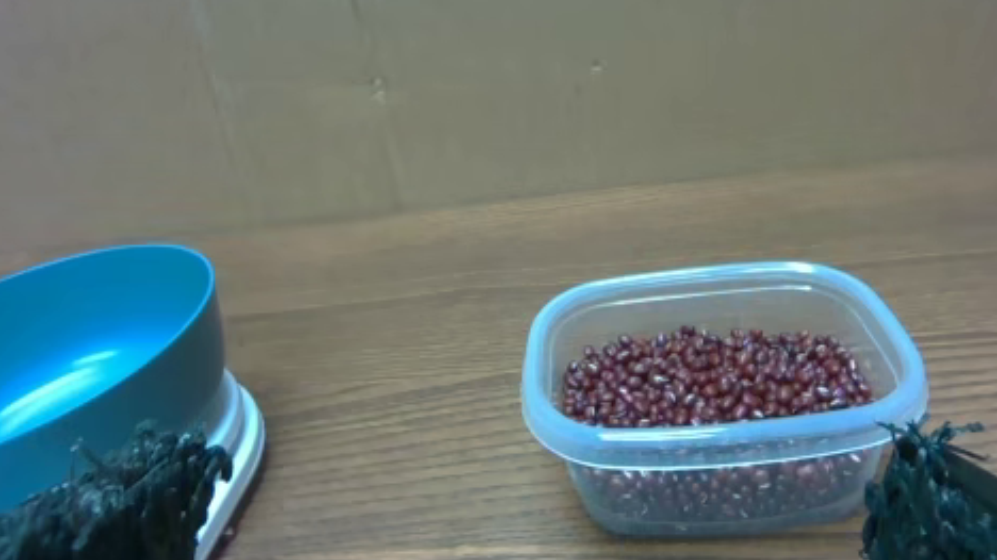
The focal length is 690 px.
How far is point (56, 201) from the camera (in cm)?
65.1
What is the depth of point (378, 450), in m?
0.361
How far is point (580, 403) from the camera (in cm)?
30.9
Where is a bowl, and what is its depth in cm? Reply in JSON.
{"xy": [714, 478], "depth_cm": 25.5}
